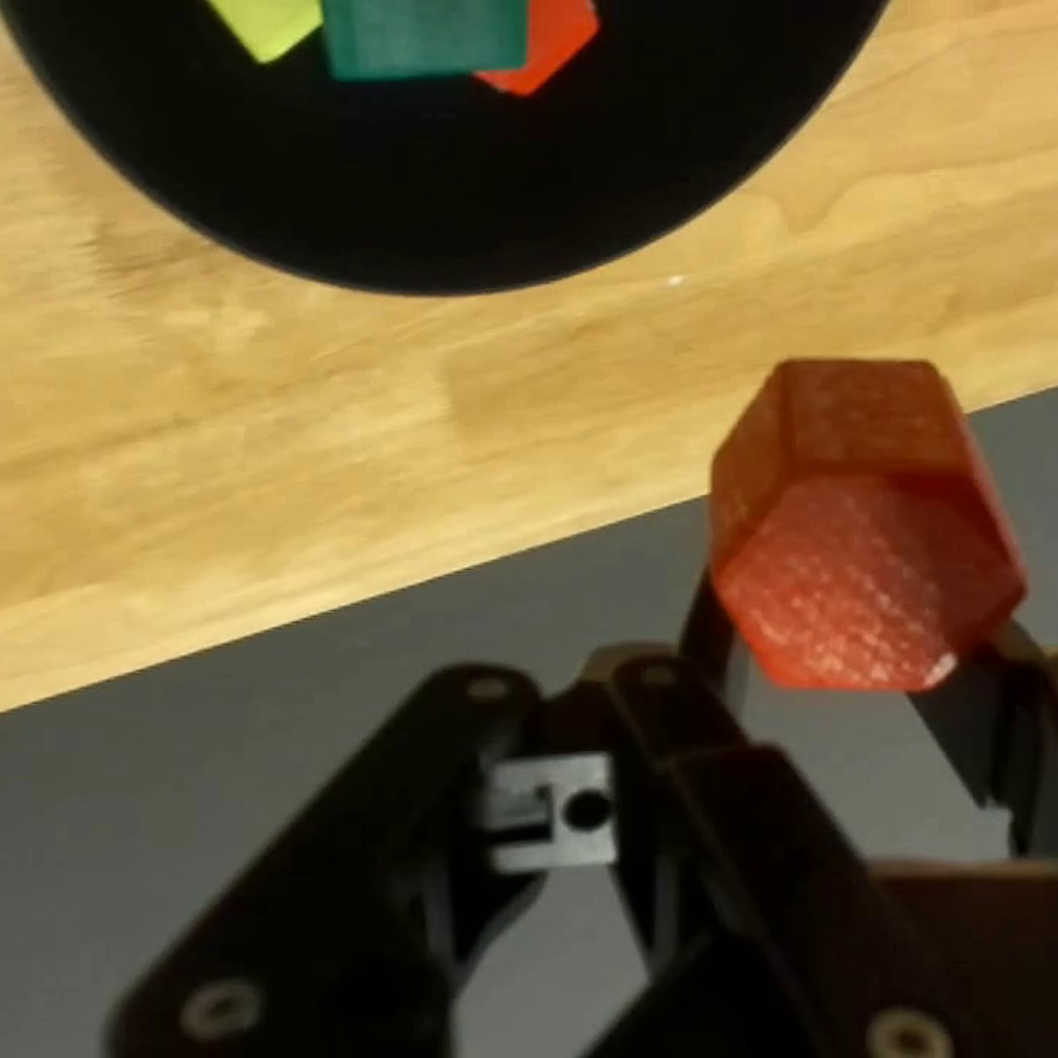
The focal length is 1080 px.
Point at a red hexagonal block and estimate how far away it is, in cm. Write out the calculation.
Location: (867, 566)
Edges: (867, 362), (867, 691)
Apparent size = 691 - 362 = 329 px
Real size ≈ 4.4 cm
Depth = focal length * real size / apparent size = 1080 * 4.4 / 329 = 14.4 cm
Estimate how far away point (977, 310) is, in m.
0.46
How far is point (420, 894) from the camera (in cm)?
9.4
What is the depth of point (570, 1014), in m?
0.65
